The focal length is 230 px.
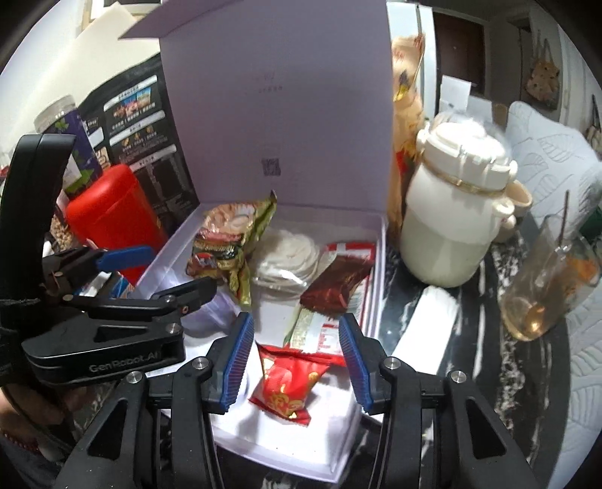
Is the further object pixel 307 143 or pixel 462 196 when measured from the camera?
pixel 307 143

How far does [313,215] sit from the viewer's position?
238 millimetres

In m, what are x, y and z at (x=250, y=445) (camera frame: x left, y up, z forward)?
(0.036, -0.147, 0.134)

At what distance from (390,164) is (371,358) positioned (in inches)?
6.30

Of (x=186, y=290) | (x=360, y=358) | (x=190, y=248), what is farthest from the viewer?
(x=190, y=248)

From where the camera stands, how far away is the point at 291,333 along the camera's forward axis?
18.1cm

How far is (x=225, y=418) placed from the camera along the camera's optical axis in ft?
0.501

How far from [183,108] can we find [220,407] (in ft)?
0.852

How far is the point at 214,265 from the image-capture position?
0.578 feet

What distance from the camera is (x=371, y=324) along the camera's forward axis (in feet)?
0.518

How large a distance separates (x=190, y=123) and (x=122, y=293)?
0.627 feet

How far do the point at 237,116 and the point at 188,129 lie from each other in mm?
67

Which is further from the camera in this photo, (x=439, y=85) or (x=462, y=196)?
(x=439, y=85)

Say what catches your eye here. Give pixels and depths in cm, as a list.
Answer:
- red foil snack packet (288,384): 13.2 cm

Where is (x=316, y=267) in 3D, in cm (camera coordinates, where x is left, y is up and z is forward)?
(-1.9, -1.0, 21.8)

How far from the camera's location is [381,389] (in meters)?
0.067

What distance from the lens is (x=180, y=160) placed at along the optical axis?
9.95 inches

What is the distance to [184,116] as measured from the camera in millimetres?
195
